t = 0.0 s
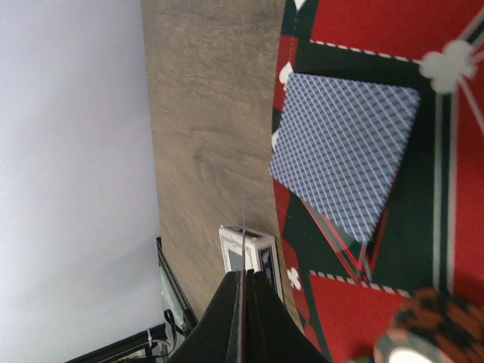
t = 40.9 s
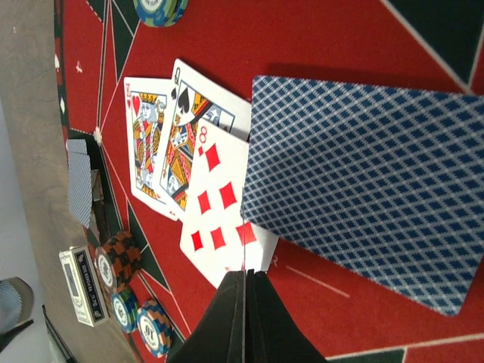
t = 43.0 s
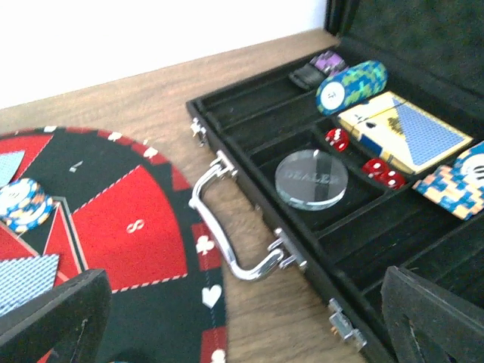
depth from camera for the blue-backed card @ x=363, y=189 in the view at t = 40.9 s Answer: roughly 9.6 cm
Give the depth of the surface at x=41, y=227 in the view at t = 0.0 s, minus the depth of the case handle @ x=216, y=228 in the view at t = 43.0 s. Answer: 31.7 cm
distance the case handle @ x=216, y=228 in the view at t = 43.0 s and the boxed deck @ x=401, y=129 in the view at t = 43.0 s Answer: roughly 18.5 cm
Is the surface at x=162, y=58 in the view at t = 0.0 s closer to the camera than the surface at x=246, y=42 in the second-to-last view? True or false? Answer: false
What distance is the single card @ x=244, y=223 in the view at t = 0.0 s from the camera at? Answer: roughly 26.1 cm
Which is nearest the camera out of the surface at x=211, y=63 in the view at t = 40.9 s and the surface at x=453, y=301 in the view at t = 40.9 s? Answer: the surface at x=453, y=301 in the view at t = 40.9 s
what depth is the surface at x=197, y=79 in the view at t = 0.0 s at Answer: roughly 29.5 cm
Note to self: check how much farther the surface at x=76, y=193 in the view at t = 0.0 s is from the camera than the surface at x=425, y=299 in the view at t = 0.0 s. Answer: roughly 44.1 cm
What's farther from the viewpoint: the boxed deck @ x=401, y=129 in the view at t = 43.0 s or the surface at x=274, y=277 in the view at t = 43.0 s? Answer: the boxed deck @ x=401, y=129 in the view at t = 43.0 s
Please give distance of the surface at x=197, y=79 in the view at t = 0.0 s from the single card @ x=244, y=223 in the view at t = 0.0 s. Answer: roughly 15.0 cm
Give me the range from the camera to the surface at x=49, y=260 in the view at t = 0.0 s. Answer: roughly 58.0 cm
